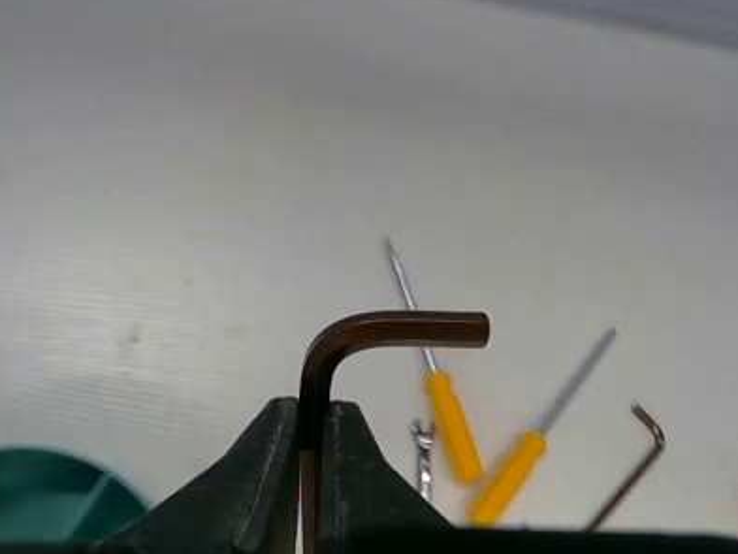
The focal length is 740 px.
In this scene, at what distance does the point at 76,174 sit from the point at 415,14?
0.263m

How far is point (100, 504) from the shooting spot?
0.324 m

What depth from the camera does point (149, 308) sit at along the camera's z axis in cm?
43.6

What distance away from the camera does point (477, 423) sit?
45.4cm

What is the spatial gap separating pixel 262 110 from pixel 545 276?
217mm

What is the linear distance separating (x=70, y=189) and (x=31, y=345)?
3.95 inches

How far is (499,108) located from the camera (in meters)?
0.532

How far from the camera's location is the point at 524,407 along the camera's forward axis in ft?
1.522

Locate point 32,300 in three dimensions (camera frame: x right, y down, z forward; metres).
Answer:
(-0.198, 0.014, 0.424)

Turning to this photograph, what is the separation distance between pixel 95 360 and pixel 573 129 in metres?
0.361

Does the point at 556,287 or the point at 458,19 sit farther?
the point at 458,19

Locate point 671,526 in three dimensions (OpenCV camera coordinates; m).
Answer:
(0.191, 0.157, 0.459)

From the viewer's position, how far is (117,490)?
33.1cm

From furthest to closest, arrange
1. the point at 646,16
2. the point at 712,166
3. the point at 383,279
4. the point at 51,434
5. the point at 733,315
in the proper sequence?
the point at 646,16 → the point at 712,166 → the point at 733,315 → the point at 383,279 → the point at 51,434

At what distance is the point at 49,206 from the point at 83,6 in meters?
0.144

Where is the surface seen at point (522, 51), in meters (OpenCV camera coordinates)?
(0.111, -0.162, 0.551)

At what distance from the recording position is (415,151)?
1.662ft

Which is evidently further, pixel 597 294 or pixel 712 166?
pixel 712 166

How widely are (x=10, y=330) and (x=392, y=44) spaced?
318mm

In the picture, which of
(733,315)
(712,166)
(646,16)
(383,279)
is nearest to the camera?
(383,279)

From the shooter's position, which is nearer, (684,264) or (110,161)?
(110,161)

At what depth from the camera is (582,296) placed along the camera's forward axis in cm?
49.7

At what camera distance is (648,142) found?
0.548 meters
